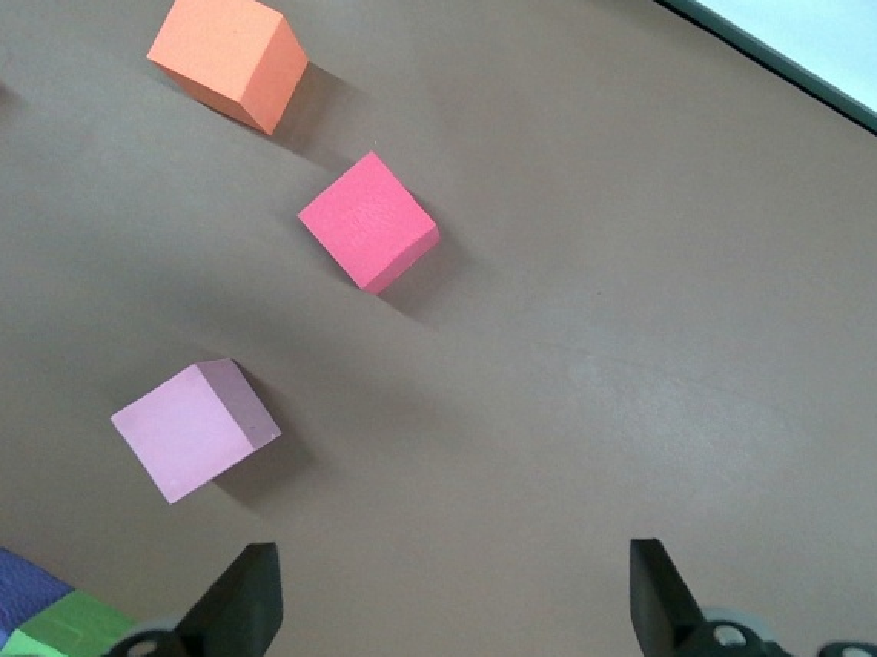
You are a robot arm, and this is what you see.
In terms of the image's left and right, which way does the orange block located at (231, 48) go to reach the green block located at (80, 627)?
A: left
B: right
A
Direction in the image for moving the green block located at (80, 627) to the purple block located at (203, 422)? Pick up or down.
A: down
B: up
B
Measured from the green block located at (80, 627), is the orange block located at (231, 48) up or down in the camera frame?
A: up
B: down
A
Would the gripper be moving toward the purple block located at (203, 422) if it traveled left?
A: Yes
B: No
A
Does forward motion of 4 inches put the gripper's fingertips on the near side of the point level with the orange block located at (231, 48)?
A: Yes
B: No
A
